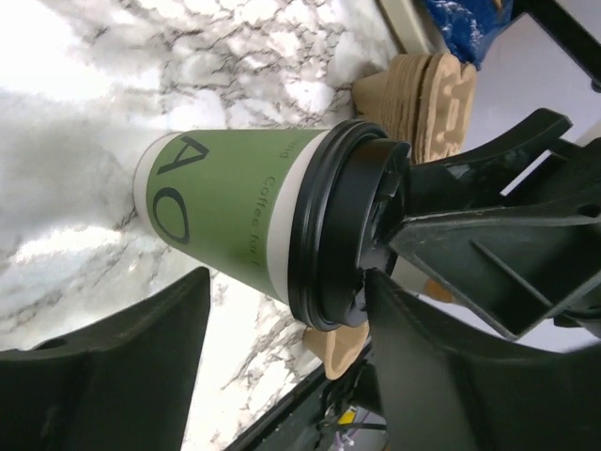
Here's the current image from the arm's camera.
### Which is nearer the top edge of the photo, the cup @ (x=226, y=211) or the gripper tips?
The cup @ (x=226, y=211).

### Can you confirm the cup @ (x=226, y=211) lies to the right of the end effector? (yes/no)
No.

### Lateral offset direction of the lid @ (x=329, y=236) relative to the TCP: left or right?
Right.

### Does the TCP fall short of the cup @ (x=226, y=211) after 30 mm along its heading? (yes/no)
No.

